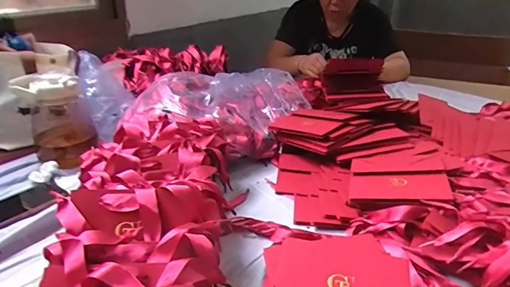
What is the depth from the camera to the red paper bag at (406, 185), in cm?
56.9
